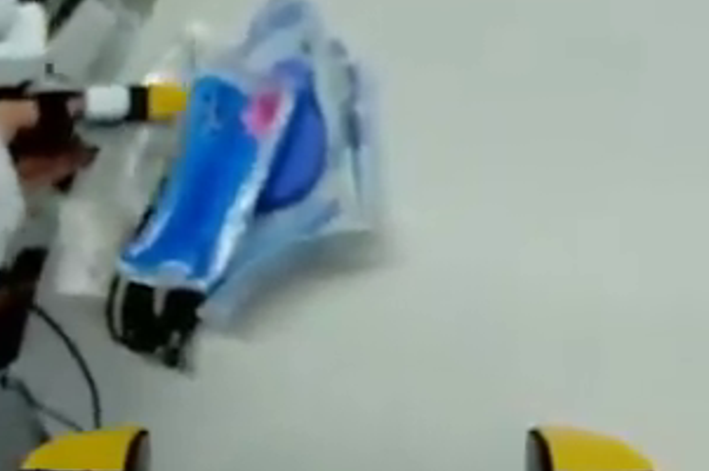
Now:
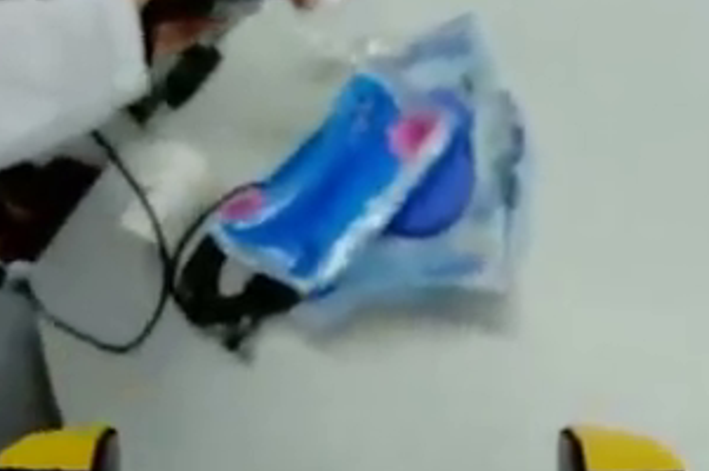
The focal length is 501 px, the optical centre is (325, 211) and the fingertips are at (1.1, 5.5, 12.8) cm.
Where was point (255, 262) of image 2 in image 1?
[158, 280]
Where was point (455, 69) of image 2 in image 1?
[293, 36]
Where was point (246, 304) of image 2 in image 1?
[173, 321]
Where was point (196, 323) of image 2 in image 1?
[144, 354]
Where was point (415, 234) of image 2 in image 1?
[286, 202]
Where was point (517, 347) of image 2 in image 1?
[399, 278]
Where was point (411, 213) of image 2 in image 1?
[275, 184]
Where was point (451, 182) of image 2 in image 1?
[304, 142]
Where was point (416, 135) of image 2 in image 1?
[267, 112]
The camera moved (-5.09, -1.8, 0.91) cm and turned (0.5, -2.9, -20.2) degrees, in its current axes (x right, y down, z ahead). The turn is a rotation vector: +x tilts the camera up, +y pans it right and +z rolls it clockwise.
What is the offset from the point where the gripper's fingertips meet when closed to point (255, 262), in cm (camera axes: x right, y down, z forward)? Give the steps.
In image 1: (158, 280)
Lens distortion: too large to triangulate
Estimated depth: about 25.1 cm
Right of the camera = (x - centre x) * depth / focal length = (255 - 325) * 25.1 / 501 = -3.5 cm
Down from the camera = (y - centre y) * depth / focal length = (262 - 211) * 25.1 / 501 = 2.6 cm
From the fingertips = (right, down, depth) - fingertips = (-3.5, 2.6, 25.1) - (1.1, 5.5, 12.8) = (-4.6, -2.9, 12.3) cm
Between the fingers? no
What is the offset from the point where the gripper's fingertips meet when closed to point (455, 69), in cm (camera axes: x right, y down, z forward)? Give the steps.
In image 1: (293, 36)
Lens distortion: too large to triangulate
Estimated depth: about 31.3 cm
Right of the camera: about 8.6 cm
Down from the camera: about -9.3 cm
From the fingertips = (right, down, depth) - fingertips = (8.6, -9.3, 31.3) - (1.1, 5.5, 12.8) = (7.5, -14.8, 18.5) cm
Between the fingers? no
